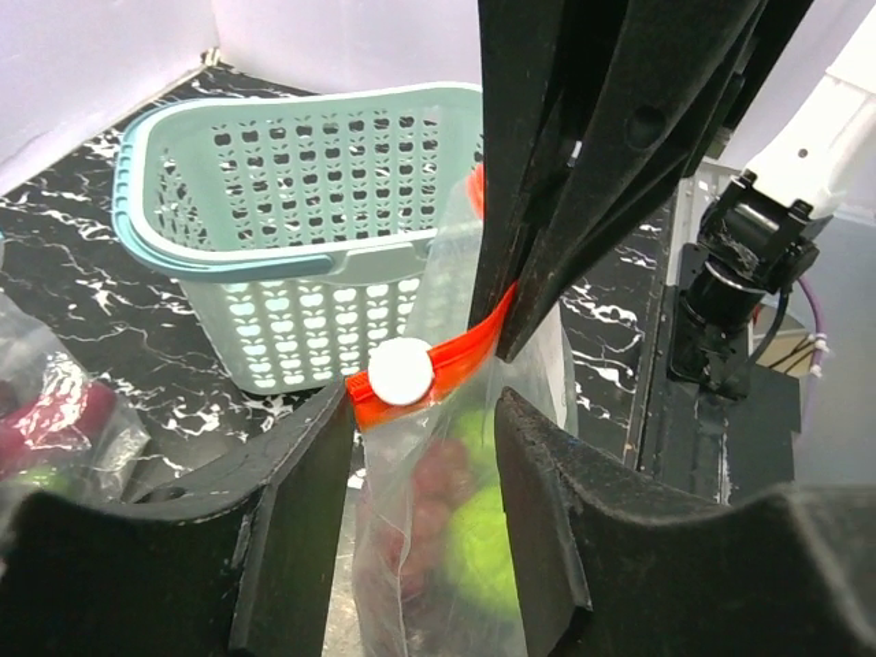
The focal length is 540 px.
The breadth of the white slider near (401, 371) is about 0.6 in.
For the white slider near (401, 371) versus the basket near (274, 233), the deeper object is the basket.
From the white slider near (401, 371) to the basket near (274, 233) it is 16.5 in.
